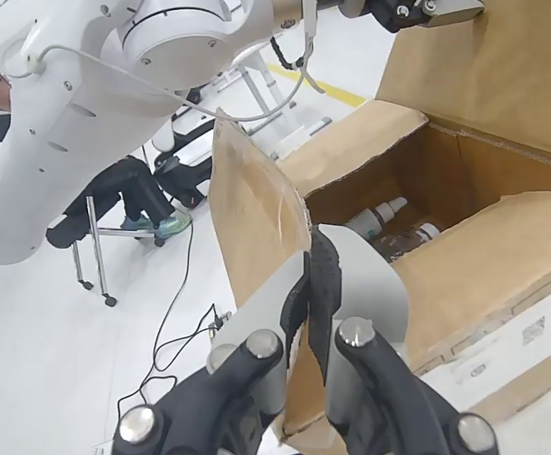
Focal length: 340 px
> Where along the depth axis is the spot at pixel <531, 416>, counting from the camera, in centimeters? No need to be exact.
roughly 23 centimeters
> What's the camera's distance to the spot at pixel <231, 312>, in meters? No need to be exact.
roughly 1.47 meters
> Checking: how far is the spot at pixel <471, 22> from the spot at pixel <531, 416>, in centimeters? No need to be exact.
roughly 33 centimeters
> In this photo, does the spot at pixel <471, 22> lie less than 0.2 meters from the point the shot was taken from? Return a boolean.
false
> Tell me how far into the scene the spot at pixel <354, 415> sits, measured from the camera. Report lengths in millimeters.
roughly 80 millimeters
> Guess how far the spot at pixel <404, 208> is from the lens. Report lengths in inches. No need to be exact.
roughly 18 inches
